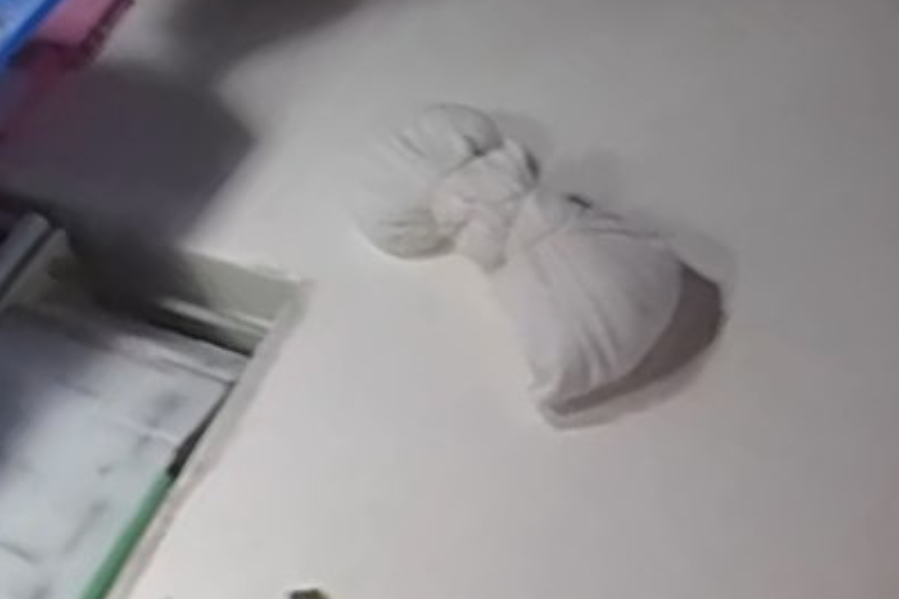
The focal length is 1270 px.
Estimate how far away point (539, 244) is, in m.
0.502
